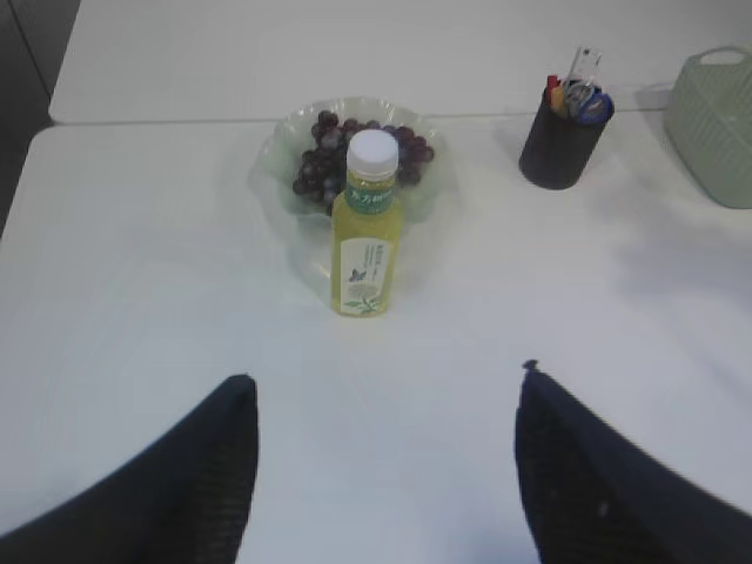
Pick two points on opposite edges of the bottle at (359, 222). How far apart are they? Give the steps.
Real span ≈ 6.0 cm
Opposite edges: (332, 222), (401, 224)
Apparent span = √((401 - 332)² + (224 - 222)²) = 69 px
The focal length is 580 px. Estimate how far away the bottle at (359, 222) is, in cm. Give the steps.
Depth = focal length × real span / apparent span = 580 × 6.0 / 69 = 50.4 cm
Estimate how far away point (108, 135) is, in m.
0.723
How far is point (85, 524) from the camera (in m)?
0.068
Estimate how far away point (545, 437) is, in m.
0.101
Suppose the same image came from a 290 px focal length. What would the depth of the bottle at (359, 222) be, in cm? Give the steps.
Depth = focal length × real span / apparent span = 290 × 6.0 / 69 = 25.2 cm
